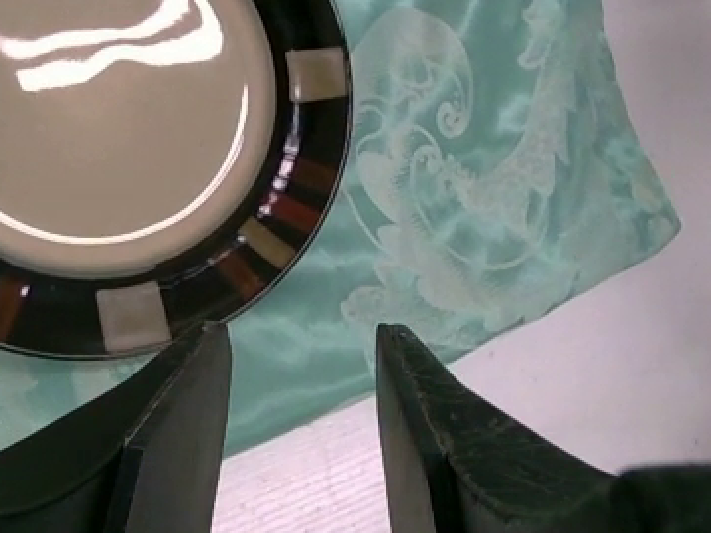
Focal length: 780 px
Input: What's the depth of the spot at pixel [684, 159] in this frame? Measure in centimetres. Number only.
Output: 48.8
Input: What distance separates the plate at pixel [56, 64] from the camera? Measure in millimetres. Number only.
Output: 306
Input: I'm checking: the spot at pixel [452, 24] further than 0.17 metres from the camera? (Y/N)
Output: Y
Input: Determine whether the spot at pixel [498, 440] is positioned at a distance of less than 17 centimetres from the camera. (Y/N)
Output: Y
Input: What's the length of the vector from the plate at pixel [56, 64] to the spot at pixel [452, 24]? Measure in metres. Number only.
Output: 0.200
